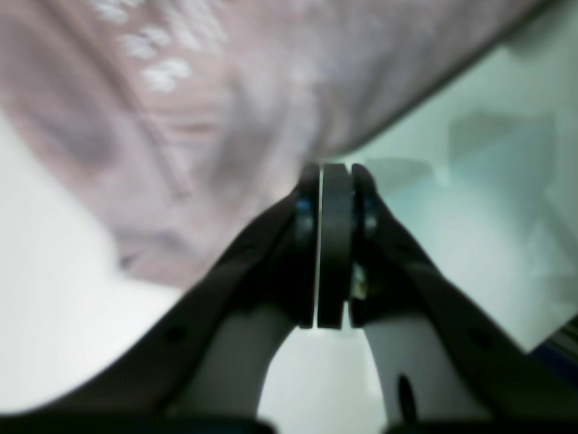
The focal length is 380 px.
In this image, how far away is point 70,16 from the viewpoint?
14.4 cm

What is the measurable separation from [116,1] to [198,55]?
0.033m

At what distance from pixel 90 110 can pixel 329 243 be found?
4.31 inches

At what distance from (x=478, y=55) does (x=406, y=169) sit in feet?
0.185

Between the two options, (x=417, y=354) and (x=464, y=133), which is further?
(x=464, y=133)

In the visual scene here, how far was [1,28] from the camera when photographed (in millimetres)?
144

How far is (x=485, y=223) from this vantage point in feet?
0.519

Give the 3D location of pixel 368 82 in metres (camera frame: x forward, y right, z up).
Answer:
(0.149, 0.033, 0.055)

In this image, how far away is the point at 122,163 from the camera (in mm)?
151

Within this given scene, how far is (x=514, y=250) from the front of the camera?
16.0cm

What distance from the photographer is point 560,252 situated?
160 millimetres

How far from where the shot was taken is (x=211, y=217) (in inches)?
6.14

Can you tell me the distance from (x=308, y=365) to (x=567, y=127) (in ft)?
0.512

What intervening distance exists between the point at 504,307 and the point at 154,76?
17.7 centimetres

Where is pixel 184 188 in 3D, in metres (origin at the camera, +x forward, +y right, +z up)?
(0.154, -0.040, 0.011)

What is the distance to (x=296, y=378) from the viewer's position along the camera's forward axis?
0.542 ft

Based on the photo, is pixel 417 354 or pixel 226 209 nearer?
pixel 417 354

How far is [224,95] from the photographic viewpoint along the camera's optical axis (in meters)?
0.149

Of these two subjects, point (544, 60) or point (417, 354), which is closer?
point (417, 354)

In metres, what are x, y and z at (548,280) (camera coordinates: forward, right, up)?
(0.161, 0.121, -0.030)

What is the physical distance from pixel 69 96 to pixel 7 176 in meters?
0.037
